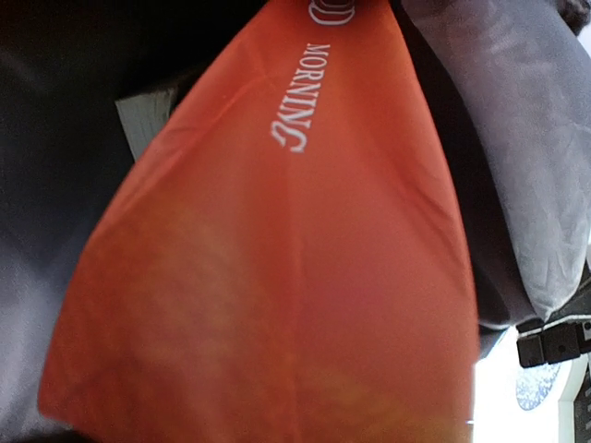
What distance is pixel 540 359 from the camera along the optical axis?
16.0 cm

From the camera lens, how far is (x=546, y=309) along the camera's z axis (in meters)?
0.111

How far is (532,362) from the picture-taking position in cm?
16.4

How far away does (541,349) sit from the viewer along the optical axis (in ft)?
0.526
